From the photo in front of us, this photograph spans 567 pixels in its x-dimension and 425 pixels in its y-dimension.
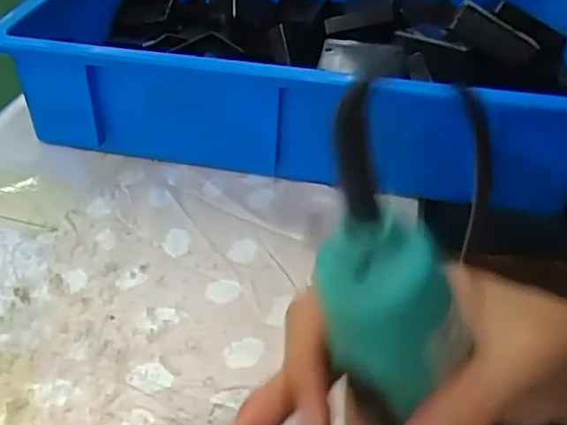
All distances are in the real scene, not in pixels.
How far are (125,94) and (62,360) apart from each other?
0.180m

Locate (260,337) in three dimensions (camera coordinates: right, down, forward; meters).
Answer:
(-0.013, 0.066, 0.324)

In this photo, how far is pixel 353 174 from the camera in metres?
0.168

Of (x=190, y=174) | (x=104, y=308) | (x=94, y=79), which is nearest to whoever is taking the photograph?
(x=104, y=308)

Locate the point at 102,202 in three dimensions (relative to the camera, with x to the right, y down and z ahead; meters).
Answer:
(-0.123, -0.007, 0.398)

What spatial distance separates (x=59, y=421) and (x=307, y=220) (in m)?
0.193

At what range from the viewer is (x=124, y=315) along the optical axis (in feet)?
1.087

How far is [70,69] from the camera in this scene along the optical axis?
38.2 centimetres

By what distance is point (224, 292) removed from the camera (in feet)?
1.143

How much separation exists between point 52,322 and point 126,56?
0.549ft

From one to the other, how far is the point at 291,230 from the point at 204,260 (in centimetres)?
6.1

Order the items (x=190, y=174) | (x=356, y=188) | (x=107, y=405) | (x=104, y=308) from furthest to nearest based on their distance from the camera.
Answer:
(x=190, y=174), (x=104, y=308), (x=107, y=405), (x=356, y=188)

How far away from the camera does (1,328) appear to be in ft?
1.030

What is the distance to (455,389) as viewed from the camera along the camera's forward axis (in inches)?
7.70

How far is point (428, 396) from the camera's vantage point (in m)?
0.196

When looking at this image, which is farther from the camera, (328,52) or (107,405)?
(328,52)

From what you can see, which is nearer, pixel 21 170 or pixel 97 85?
pixel 97 85

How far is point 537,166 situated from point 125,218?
0.257 meters

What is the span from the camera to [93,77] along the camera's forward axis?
38.3cm

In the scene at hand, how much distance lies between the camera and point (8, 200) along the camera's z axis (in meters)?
0.396

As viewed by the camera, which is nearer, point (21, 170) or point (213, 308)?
point (213, 308)

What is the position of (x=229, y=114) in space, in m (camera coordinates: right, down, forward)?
(-0.037, -0.065, 0.394)

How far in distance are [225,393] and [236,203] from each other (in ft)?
0.485
